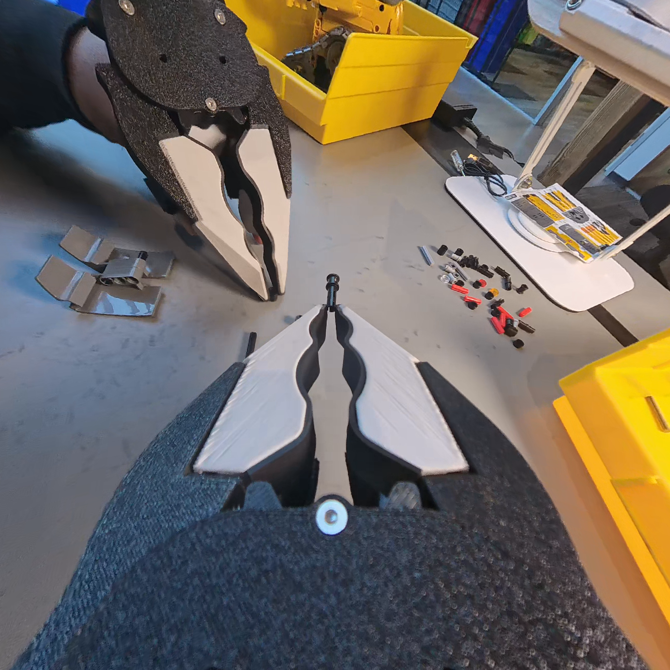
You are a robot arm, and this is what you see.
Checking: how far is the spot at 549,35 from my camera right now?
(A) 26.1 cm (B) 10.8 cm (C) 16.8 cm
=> (A)
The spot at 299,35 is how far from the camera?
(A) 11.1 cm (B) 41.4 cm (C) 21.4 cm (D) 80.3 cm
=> (B)
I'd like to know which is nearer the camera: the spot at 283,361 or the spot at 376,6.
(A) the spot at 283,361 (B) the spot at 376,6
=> (A)
